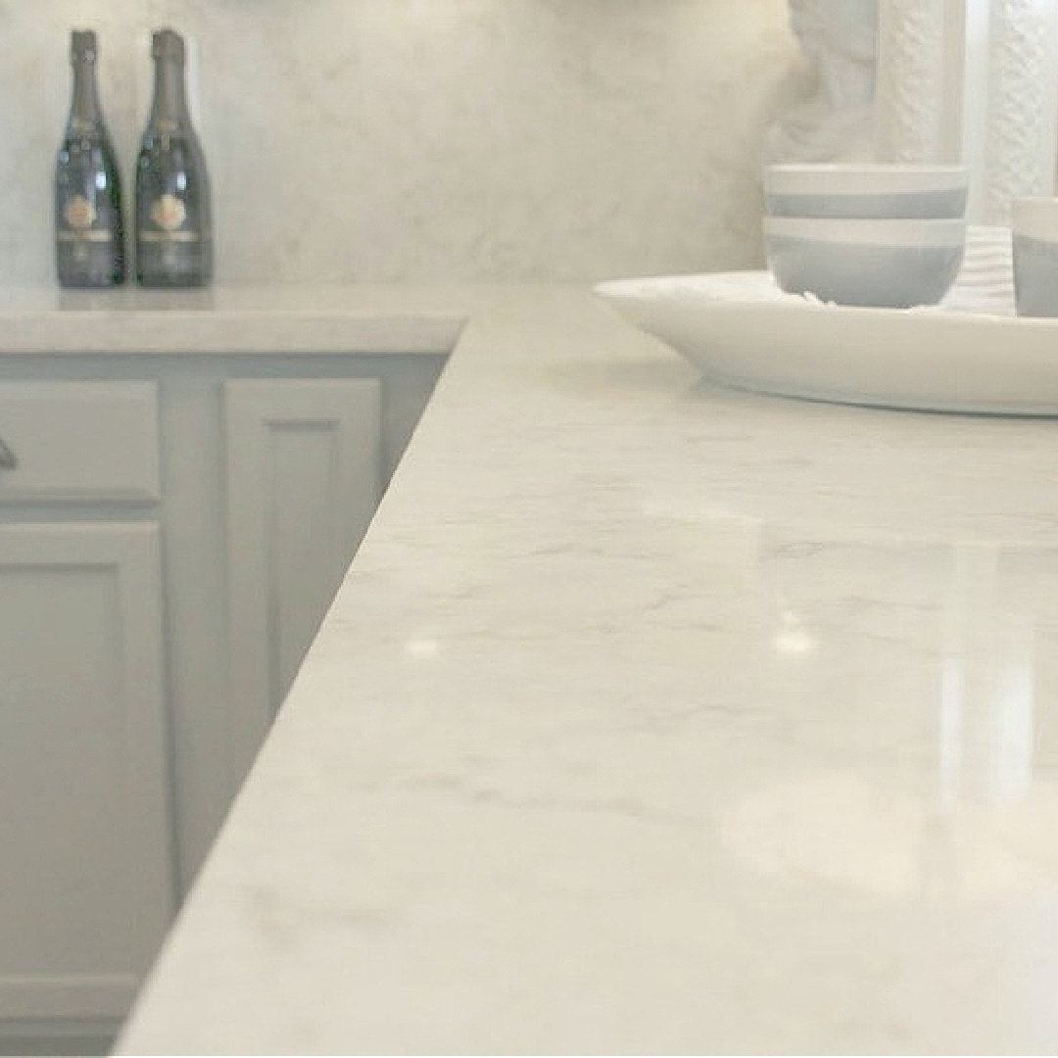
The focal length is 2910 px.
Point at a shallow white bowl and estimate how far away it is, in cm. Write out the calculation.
Position in the image: (865, 192)
Edges: (764, 189), (965, 192)
Span in the image = √((965 - 764)² + (192 - 189)²) = 201 px
Actual span ≈ 16.2 cm
Depth = focal length × actual span / span in the image = 2910 × 16.2 / 201 = 234.5 cm
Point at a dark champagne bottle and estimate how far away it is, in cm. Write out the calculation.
Position in the image: (87, 184)
Edges: (82, 29), (91, 286)
Span in the image = √((91 - 82)² + (286 - 29)²) = 257 px
Actual span ≈ 29.7 cm
Depth = focal length × actual span / span in the image = 2910 × 29.7 / 257 = 336.3 cm
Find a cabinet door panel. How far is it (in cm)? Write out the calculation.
Position in the image: (291, 525)
Edges: (243, 766), (322, 379)
Span in the image = √((322 - 243)² + (766 - 379)²) = 395 px
Actual span ≈ 41.4 cm
Depth = focal length × actual span / span in the image = 2910 × 41.4 / 395 = 305.0 cm
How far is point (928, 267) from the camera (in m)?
2.37
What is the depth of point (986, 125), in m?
3.03
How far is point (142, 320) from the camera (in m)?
2.97
